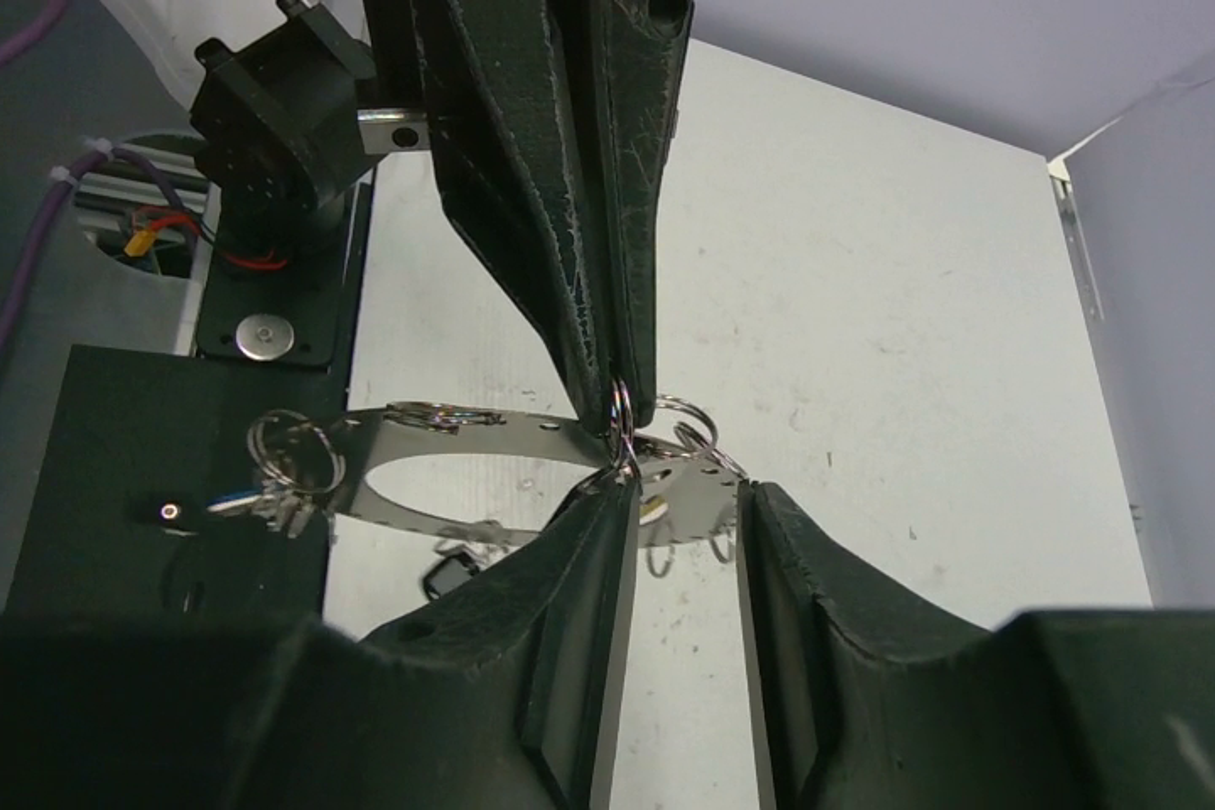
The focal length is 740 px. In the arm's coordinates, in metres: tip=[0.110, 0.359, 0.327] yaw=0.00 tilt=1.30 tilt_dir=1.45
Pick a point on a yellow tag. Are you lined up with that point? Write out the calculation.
Yellow tag: pixel (145, 237)
Where the gripper would land if it went straight down: (459, 633)
Error right in the picture ≈ -0.198 m
Error up in the picture ≈ 0.200 m
Picture right, in the arm's axes = (cos(yaw), sin(yaw)) = (cos(0.00), sin(0.00)) = (1.000, 0.000)
Picture up, in the arm's axes = (-sin(yaw), cos(yaw)) = (0.000, 1.000)
Move = error right · picture right + error up · picture up = -0.198 · (1.000, 0.000) + 0.200 · (0.000, 1.000) = (-0.198, 0.200) m
Goal = tip + move = (0.110, 0.359) + (-0.198, 0.200) = (-0.088, 0.559) m
Length of the move = √((-0.198)² + 0.200²) = 0.281 m
Lined up (within 0.02 m)? 0.281 ≥ 0.02, so no
